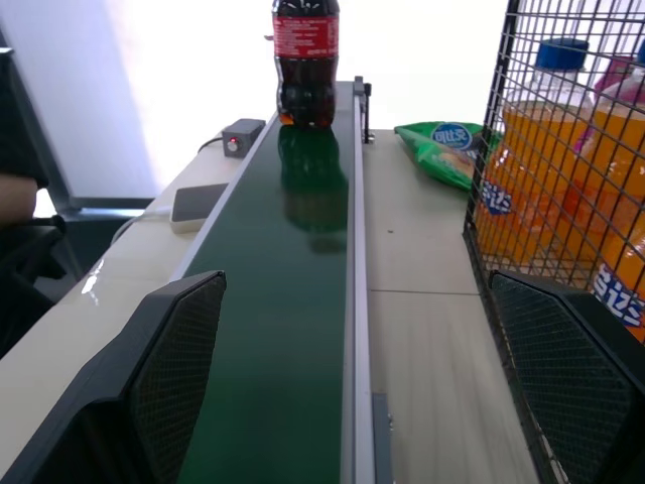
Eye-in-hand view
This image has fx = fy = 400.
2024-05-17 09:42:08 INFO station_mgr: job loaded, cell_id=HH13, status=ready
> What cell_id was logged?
The logged cell_id is HH13.
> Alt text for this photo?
A gripper's view along a green conveyor belt with a dark soda bottle on it and a wire basket of orange drinks to the right.
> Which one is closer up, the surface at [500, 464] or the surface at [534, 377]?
the surface at [534, 377]
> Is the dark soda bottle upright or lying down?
Standing upright
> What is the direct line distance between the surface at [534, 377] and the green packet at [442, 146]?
16.6 inches
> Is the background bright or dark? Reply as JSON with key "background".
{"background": "bright"}
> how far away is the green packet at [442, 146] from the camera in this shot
18.4 inches
